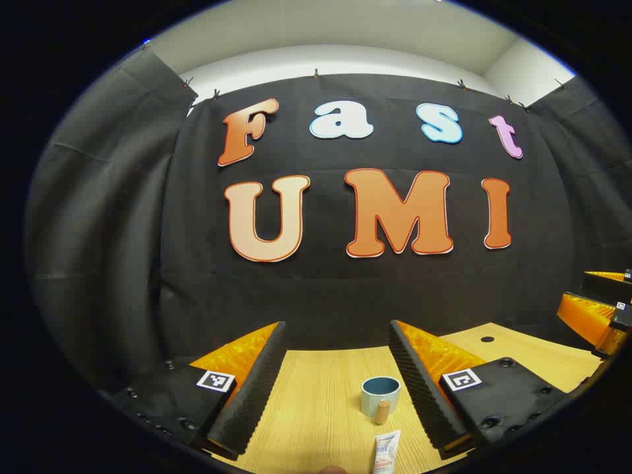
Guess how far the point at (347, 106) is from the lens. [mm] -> around 664 mm
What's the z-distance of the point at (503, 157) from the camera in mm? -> around 562 mm
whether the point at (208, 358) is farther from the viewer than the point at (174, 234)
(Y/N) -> N
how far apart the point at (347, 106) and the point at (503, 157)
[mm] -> around 720 mm
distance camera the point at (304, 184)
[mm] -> around 664 mm
